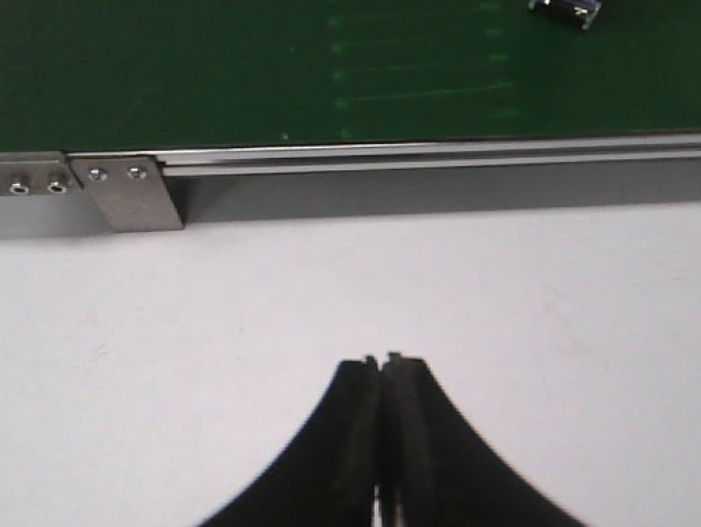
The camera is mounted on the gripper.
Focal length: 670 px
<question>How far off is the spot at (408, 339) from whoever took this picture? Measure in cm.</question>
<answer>32.8 cm.</answer>
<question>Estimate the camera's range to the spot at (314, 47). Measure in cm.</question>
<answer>30.4 cm.</answer>
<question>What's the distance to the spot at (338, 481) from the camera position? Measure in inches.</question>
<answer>3.2 in.</answer>
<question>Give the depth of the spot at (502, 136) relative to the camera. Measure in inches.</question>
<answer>11.4 in.</answer>
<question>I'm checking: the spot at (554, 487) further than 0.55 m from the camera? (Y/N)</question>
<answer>N.</answer>
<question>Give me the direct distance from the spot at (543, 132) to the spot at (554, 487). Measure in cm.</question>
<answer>15.9 cm.</answer>
